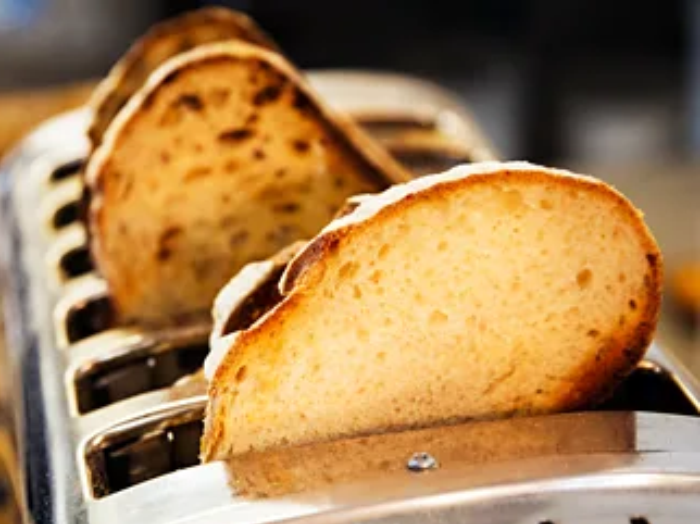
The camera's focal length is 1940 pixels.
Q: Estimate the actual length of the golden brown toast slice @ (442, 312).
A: It comes to about 12.0 cm.
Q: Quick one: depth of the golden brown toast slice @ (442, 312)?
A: 49.9 cm from the camera.
